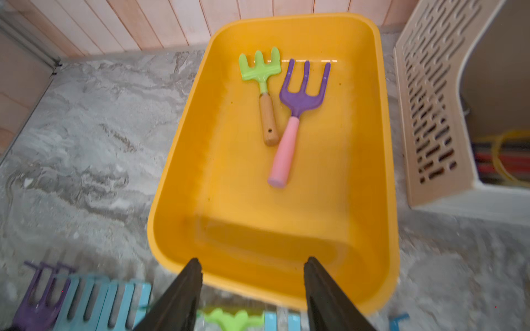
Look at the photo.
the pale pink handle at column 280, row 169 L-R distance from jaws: 3.3 cm to the right
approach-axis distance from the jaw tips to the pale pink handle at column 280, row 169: 15.8 cm
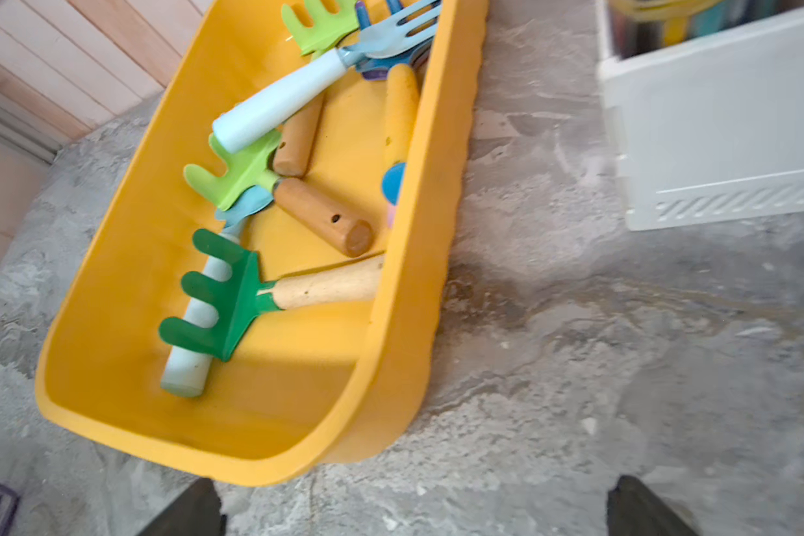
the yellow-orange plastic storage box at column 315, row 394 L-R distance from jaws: 5.8 cm to the left
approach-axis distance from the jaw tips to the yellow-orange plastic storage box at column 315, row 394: 11.9 cm
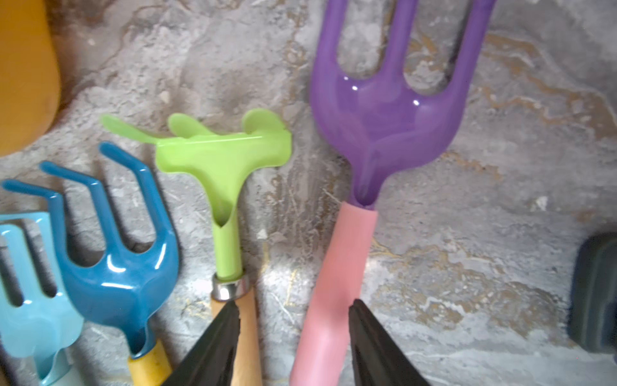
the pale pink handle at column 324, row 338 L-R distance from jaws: 1.4 cm to the right
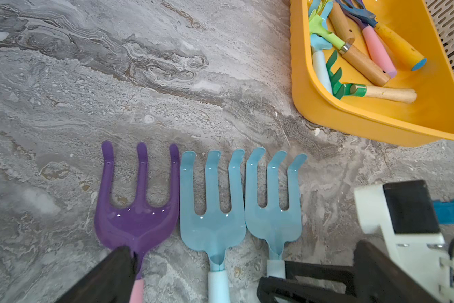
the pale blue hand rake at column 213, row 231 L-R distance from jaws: 2.8 cm to the left
